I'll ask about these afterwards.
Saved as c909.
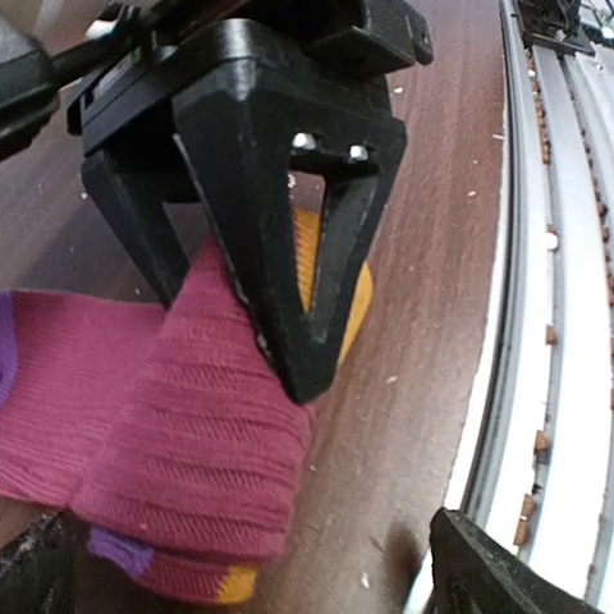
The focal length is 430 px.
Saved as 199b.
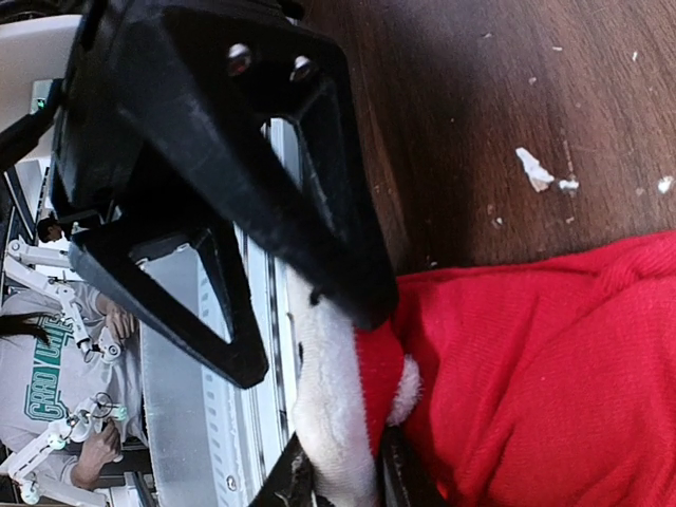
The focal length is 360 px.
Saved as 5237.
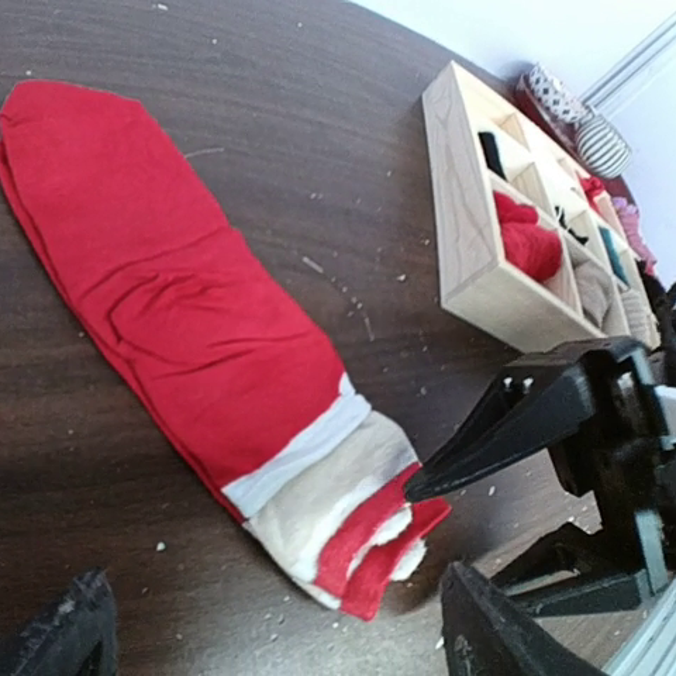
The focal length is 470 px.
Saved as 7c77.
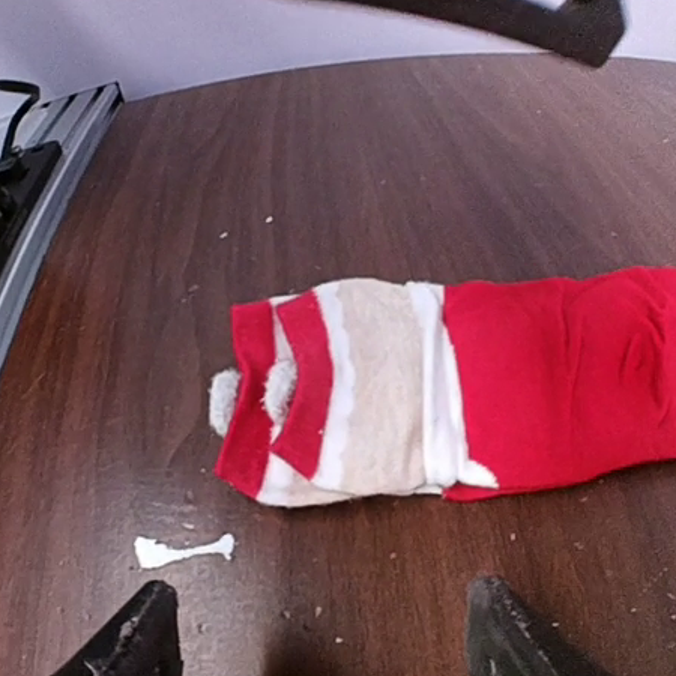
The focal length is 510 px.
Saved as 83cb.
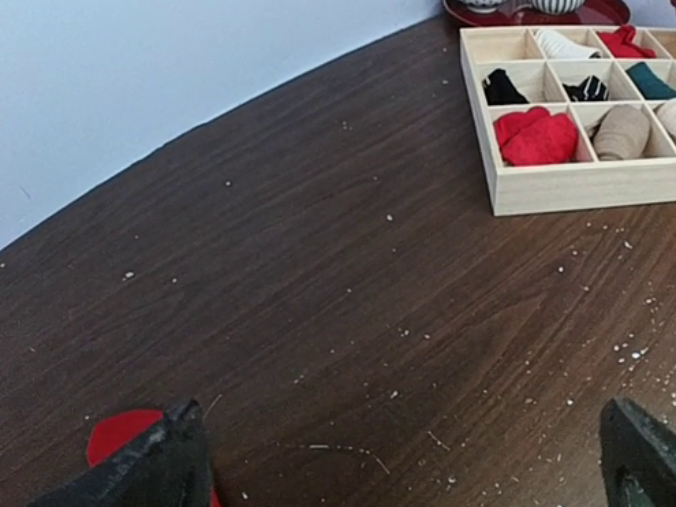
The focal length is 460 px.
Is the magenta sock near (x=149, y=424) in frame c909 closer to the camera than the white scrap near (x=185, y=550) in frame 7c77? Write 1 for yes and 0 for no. 1
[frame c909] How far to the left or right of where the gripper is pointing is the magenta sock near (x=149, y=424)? Left by 0.023 metres
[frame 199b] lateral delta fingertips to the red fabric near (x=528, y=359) Right by 0.036 metres
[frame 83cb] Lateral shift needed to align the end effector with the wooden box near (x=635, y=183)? Right by 0.198 metres
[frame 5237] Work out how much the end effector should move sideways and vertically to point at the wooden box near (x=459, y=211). Right by 0.117 metres and up by 0.049 metres
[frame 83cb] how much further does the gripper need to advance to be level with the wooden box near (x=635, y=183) 0.273 metres
